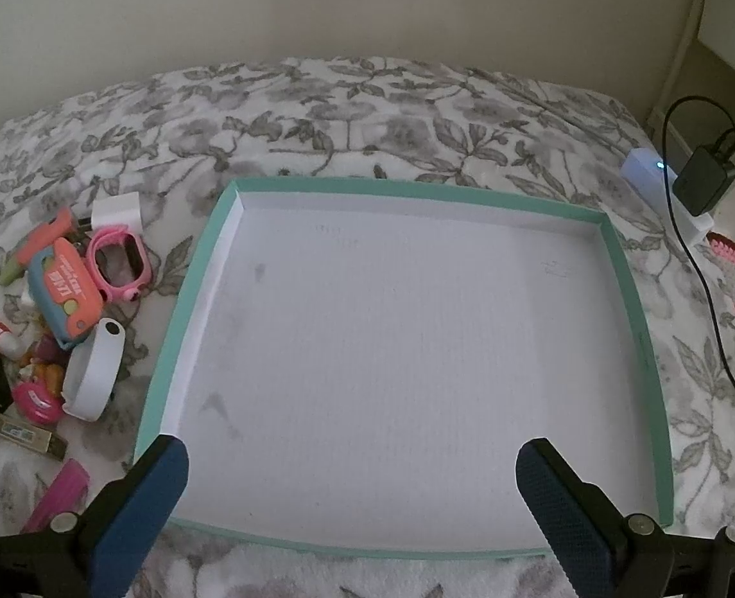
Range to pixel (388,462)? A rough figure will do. 196 millimetres.
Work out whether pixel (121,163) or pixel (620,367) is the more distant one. Pixel (121,163).
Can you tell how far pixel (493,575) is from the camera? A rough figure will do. 162 millimetres.
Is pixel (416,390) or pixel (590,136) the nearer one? Pixel (416,390).
